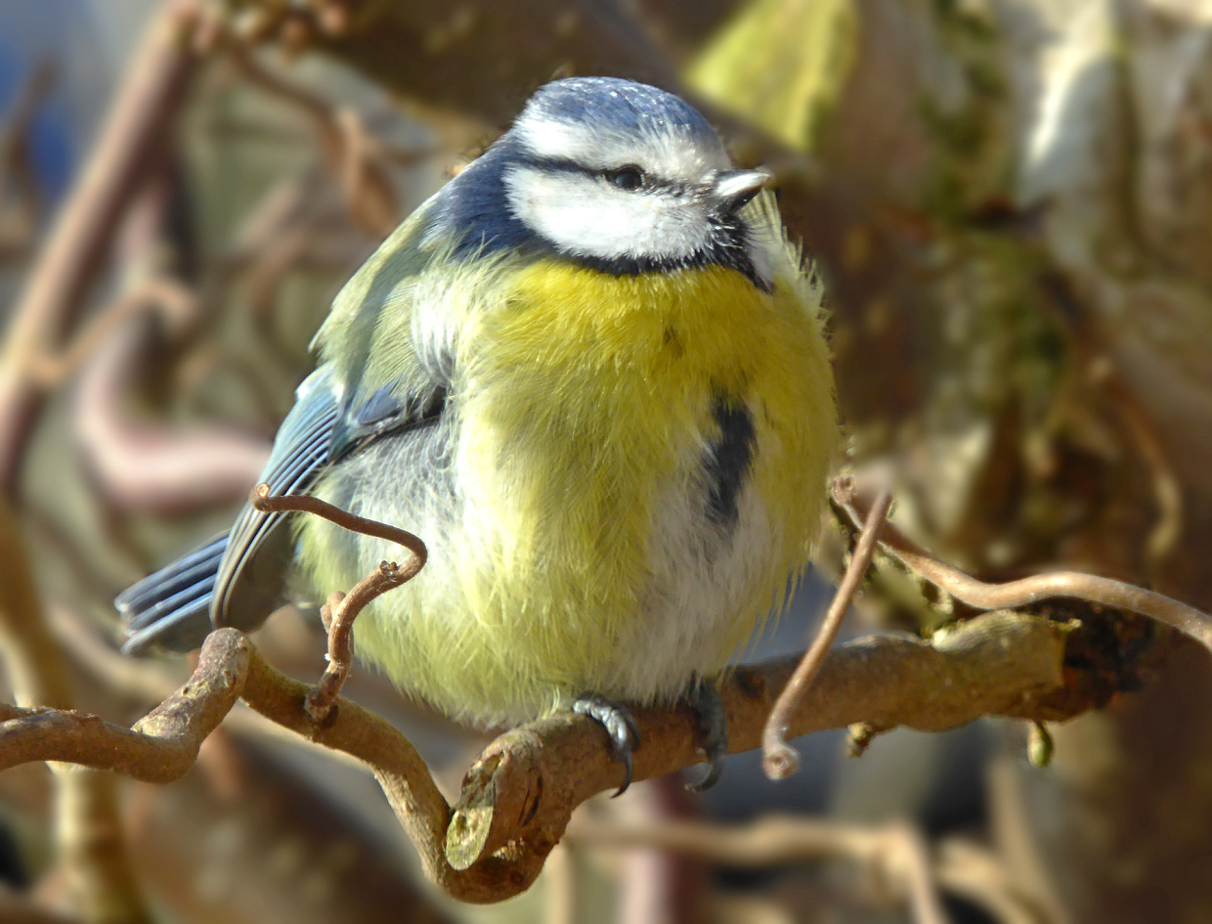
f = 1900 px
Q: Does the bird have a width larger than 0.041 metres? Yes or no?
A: yes
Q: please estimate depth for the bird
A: around 0.225 metres
